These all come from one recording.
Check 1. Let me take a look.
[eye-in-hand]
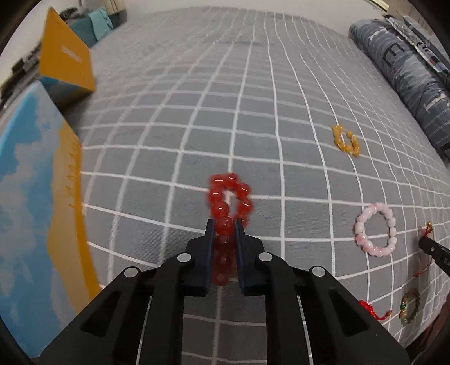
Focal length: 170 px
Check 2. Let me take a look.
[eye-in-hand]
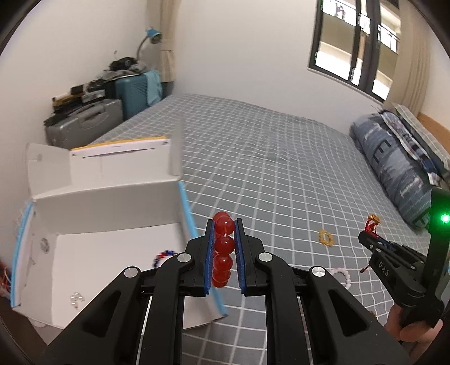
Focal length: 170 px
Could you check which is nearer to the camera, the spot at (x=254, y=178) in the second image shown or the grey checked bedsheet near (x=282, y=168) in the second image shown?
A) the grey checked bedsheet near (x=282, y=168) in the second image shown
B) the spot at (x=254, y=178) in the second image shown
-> B)
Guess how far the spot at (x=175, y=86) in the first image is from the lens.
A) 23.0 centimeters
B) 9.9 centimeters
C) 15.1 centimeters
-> A)
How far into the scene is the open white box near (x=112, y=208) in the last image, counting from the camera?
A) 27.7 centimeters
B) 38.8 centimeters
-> A)
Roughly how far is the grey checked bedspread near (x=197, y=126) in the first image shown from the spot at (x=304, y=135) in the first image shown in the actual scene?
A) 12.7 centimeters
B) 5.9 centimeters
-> A)
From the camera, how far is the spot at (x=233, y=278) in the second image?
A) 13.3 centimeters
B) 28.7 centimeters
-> B)
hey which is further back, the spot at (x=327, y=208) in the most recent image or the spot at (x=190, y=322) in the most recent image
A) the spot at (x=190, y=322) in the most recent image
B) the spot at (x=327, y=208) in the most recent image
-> B)
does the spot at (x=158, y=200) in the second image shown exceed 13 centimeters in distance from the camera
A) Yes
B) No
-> A)
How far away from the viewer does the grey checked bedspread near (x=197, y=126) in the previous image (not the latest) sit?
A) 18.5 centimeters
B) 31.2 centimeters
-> A)
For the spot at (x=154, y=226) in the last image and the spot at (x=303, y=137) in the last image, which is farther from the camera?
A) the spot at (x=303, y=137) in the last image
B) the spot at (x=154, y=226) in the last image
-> A)
